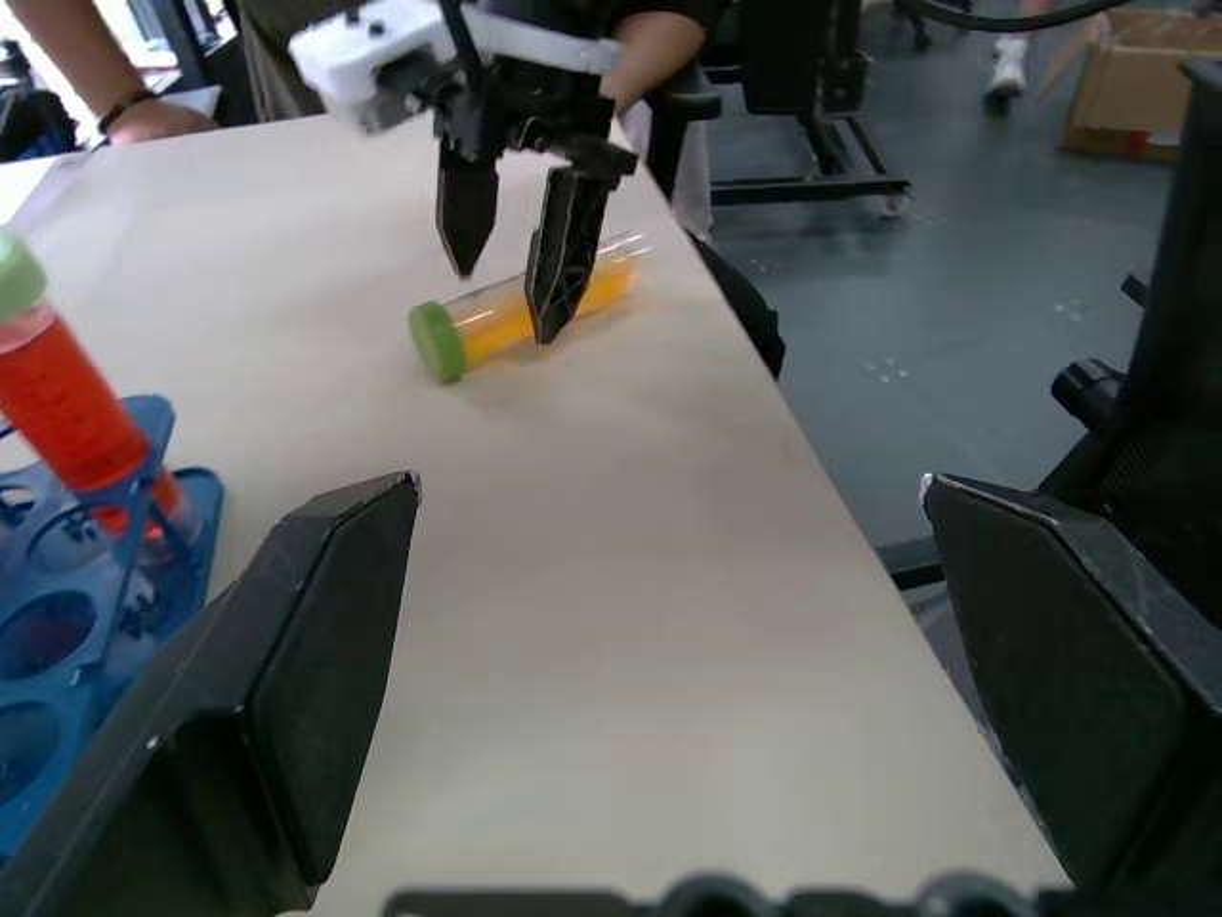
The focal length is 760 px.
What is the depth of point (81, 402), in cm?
22.7
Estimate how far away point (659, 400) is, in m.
0.322
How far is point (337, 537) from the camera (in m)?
0.075
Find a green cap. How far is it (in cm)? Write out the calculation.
Pixel: (434, 333)
Edges: (420, 306), (456, 378)
Apparent size = √((456 - 420)² + (378 - 306)²) = 80 px
Actual size ≈ 3.5 cm
Depth = focal length × actual size / apparent size = 760 × 3.5 / 80 = 33.2 cm
